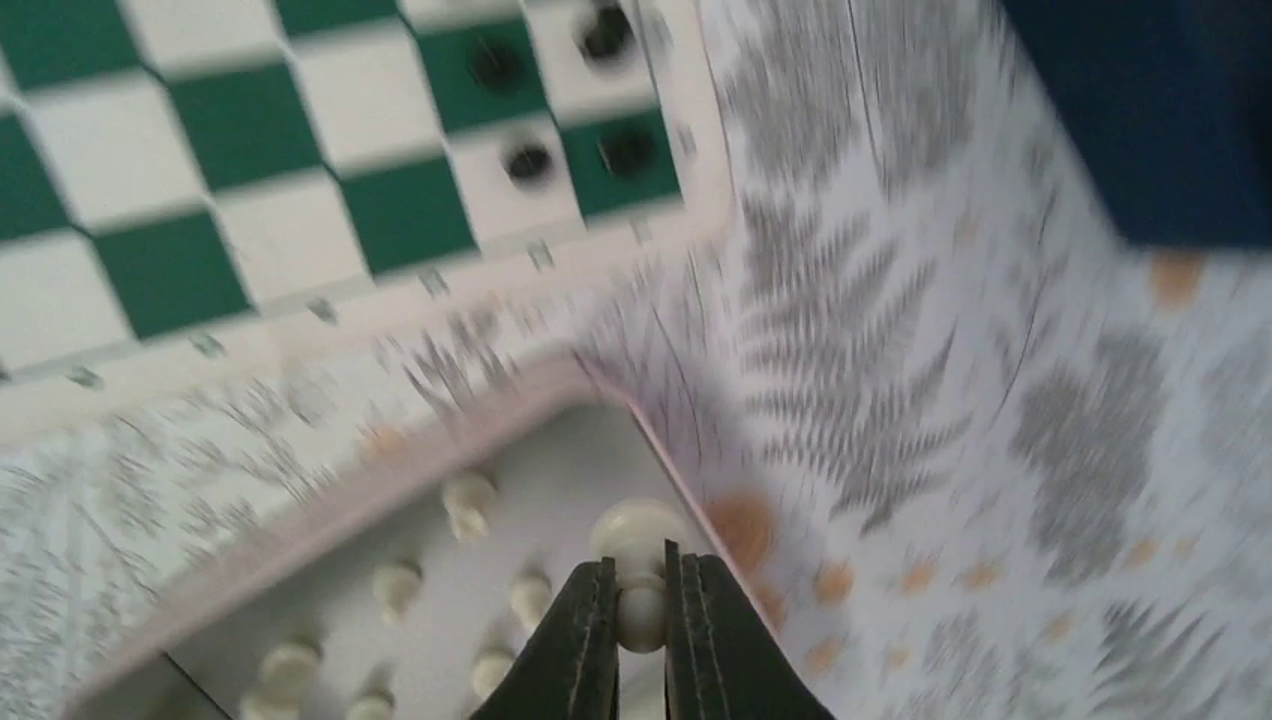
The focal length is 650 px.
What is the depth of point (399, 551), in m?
0.231
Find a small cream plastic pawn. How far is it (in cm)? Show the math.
Location: (399, 576)
Edges: (397, 561), (397, 623)
Apparent span = 623 - 561 = 62 px
Actual span ≈ 2.1 cm
Depth = focal length · actual span / apparent span = 650 · 2.1 / 62 = 22.0 cm
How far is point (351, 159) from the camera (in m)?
0.206
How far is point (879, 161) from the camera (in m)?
0.248
